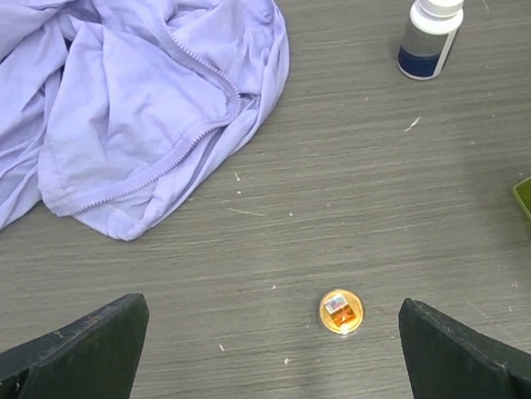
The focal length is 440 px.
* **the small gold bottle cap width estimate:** 37 mm.
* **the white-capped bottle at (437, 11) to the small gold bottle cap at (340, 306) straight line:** 278 mm.
